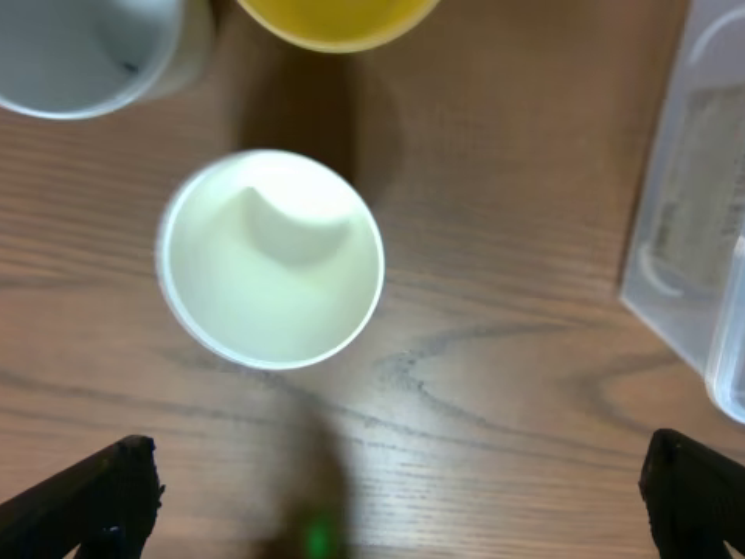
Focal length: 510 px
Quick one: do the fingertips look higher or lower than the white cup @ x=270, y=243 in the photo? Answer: lower
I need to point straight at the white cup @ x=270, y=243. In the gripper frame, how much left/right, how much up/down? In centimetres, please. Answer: left: 6.0 cm, down: 2.3 cm
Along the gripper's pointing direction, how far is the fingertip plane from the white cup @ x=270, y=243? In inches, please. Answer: 6.5 in
